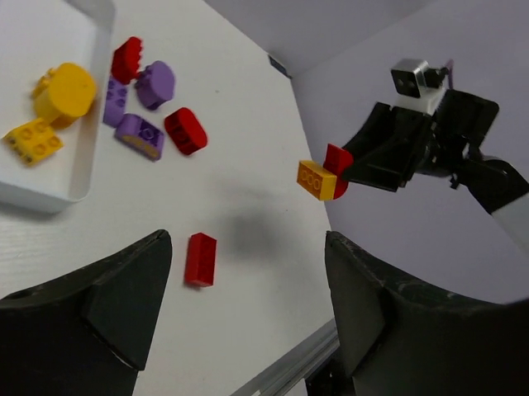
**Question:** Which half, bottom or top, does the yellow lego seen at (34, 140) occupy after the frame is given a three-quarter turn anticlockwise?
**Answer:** Top.

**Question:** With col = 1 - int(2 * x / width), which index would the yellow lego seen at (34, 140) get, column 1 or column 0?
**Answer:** Column 1.

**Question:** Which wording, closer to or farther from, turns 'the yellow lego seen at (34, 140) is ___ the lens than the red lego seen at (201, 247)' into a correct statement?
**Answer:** Closer to.

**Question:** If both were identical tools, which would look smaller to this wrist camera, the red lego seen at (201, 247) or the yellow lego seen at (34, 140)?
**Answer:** The red lego.

